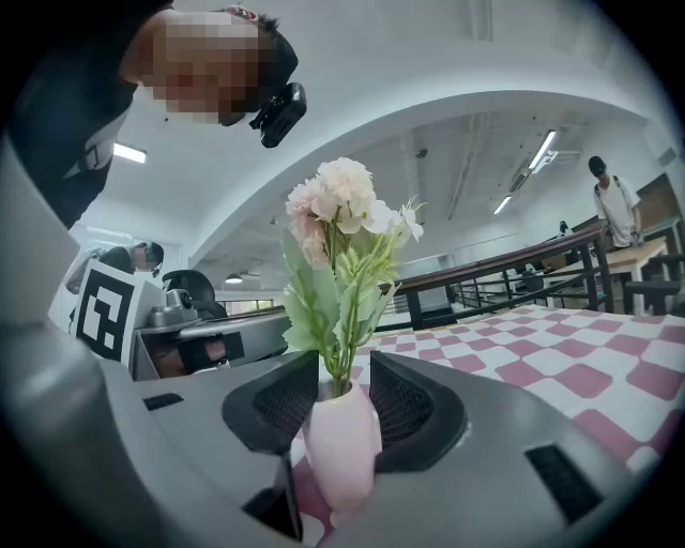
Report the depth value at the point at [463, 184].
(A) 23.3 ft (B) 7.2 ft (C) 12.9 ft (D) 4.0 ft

(C) 12.9 ft

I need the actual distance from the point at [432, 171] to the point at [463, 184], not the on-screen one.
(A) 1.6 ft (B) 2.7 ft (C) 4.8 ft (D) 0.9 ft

(C) 4.8 ft

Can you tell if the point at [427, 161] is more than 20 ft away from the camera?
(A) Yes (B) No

(B) No

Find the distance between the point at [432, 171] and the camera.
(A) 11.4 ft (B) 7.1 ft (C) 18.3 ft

(A) 11.4 ft

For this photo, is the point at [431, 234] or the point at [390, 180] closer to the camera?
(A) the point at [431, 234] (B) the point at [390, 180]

(B) the point at [390, 180]

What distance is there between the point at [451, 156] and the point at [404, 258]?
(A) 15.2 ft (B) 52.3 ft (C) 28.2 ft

(A) 15.2 ft

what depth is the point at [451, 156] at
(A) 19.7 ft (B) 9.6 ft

(B) 9.6 ft

